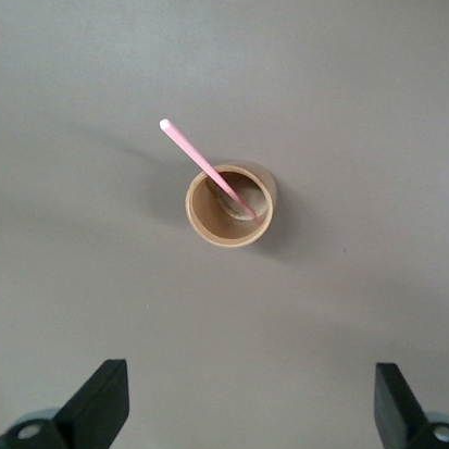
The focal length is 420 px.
In gripper-forward terms, how far away is the tan-brown cup at x=221, y=222 from the tips? Reply in plain English. 12.8 inches in the pointing direction.
How much should the hand move in the plane normal to the approach direction to point right at the tan-brown cup at x=221, y=222? Reply in plain English. Adjust 2.3 inches to the left and 0.7 inches up.
